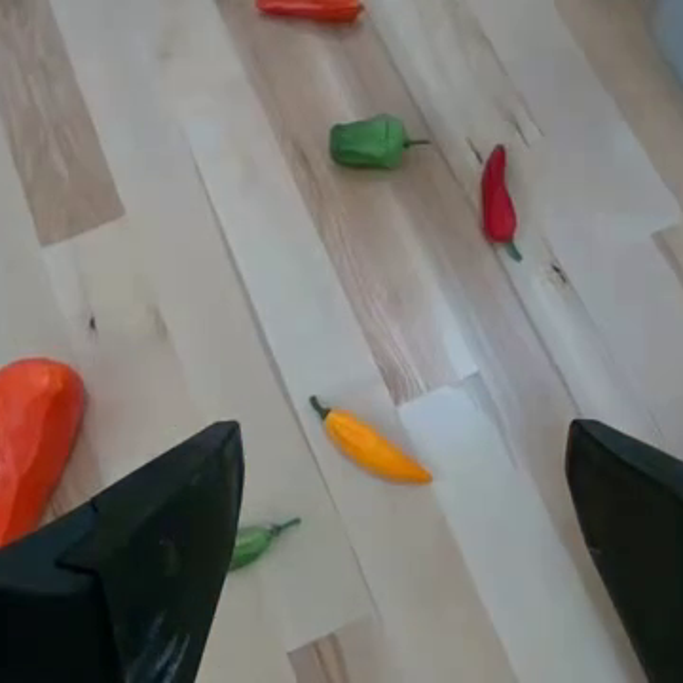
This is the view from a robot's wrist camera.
Does the end effector need a leftward or rightward shift to align with the dark green long vegetable at <255, 537>? Reply in plain English.
That's left.
Does the end effector need a leftward or rightward shift to align with the red chili at <499, 215>? Reply in plain English.
That's right.
In the eye-in-hand camera, how far vertically is the dark green long vegetable at <255, 537> from the gripper's approach line? A rough figure will do. Reply in plain English.
Nudge it 119 millimeters down.
would 490 millimeters of forward travel leave the gripper short of the red chili at <499, 215>
no
In the gripper frame, how far must I translate up or down so I'm aligned with the red chili at <499, 215>? A rough figure will do. Reply in plain English.
9 millimeters up relative to the gripper axis.
